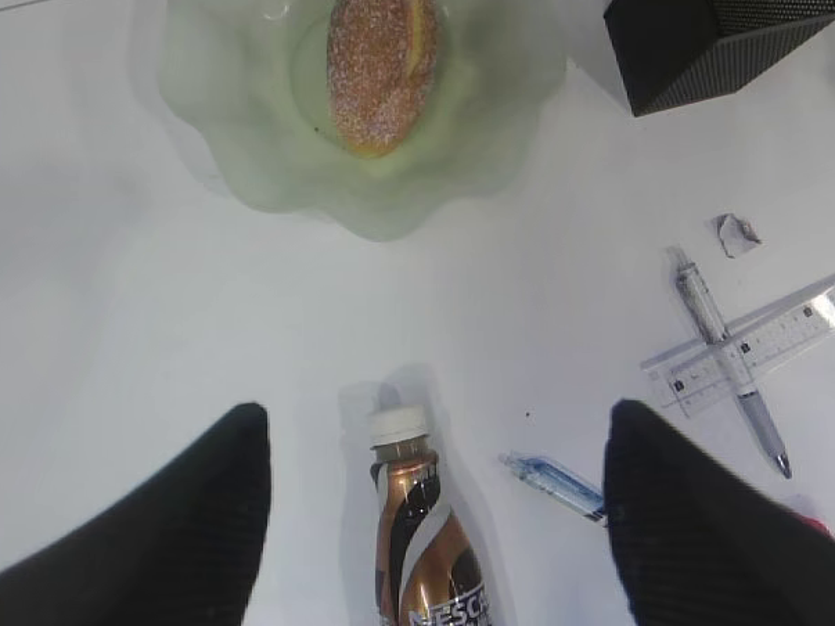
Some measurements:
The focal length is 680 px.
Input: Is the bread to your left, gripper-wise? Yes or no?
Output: Yes
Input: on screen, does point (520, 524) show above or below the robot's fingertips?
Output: Below
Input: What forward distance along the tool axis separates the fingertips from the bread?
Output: ~28.2 cm
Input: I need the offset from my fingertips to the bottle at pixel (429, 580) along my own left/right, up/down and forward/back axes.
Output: Left by 0.1 cm, down by 19.1 cm, forward by 15.9 cm
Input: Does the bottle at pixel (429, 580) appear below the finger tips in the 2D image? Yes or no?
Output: Yes
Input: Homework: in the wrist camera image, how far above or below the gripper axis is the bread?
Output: Up by 6.6 cm
